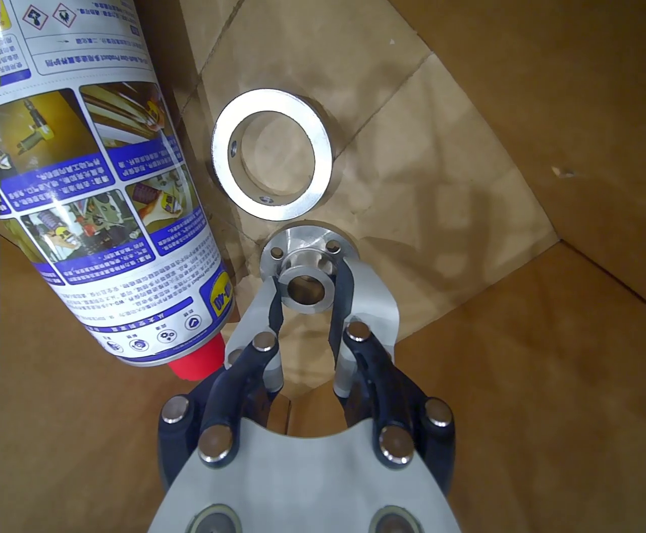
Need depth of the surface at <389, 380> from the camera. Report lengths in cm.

7.0

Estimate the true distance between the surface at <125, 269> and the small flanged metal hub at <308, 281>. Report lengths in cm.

7.8

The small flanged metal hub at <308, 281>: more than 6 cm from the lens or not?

yep

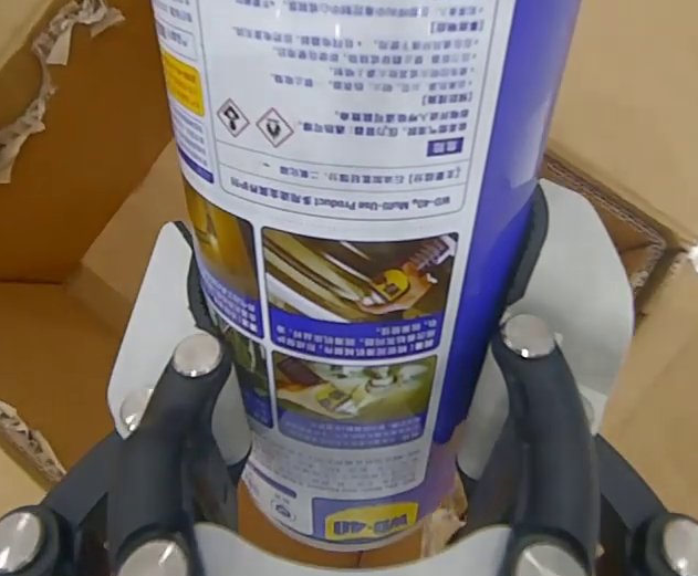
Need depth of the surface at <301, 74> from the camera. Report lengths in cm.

5.9

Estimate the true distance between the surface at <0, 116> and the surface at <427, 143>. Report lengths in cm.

28.4

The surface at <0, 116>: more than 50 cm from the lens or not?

nope

